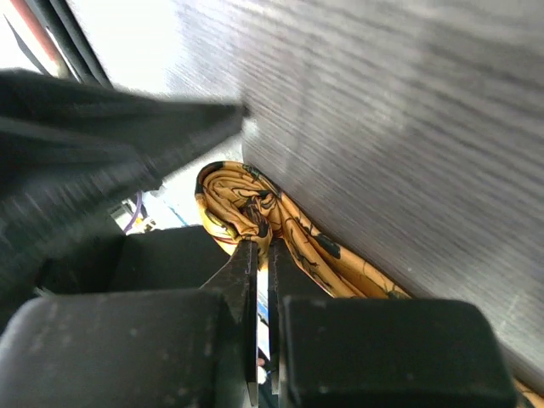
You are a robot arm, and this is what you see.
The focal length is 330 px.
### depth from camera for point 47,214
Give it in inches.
Somewhere near 4in.

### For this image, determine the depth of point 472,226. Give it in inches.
Somewhere near 3in.

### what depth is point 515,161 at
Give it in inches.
2in from the camera.

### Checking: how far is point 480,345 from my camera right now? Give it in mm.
Looks like 31mm.

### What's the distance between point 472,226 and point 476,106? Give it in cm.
I'd say 3cm.

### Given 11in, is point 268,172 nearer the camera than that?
Yes.

